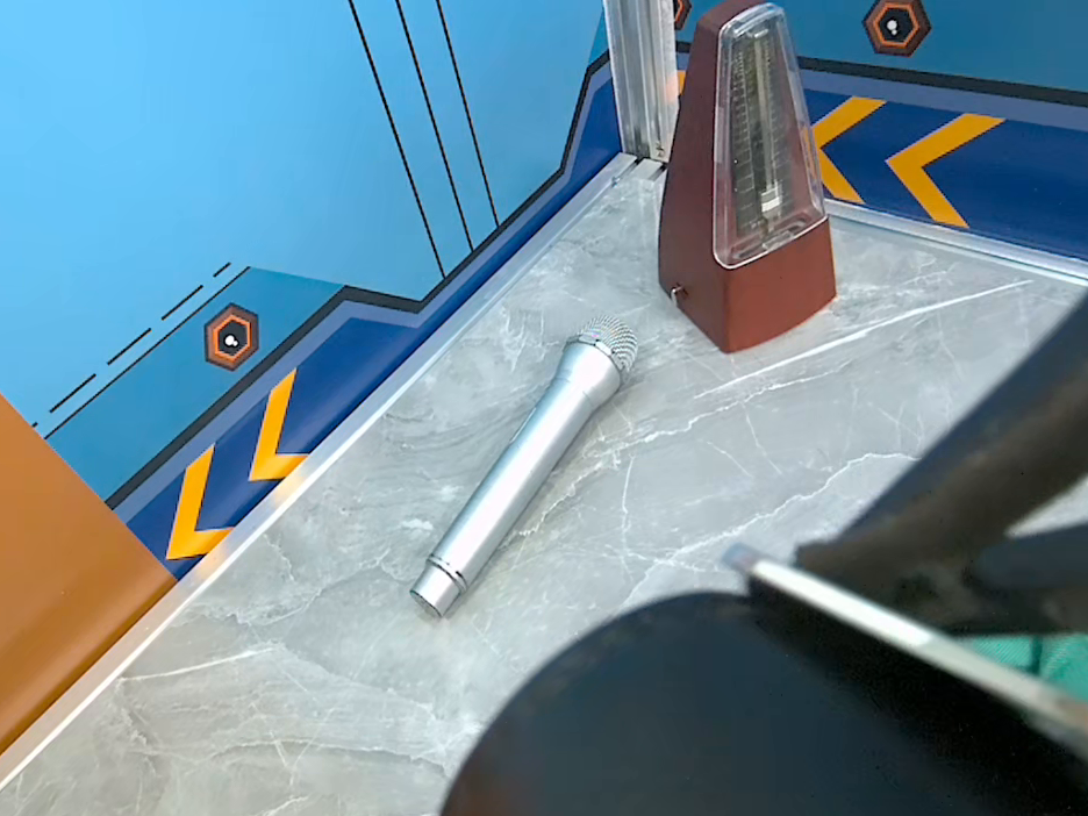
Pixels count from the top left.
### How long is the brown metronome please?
about 206 mm

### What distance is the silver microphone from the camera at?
about 543 mm

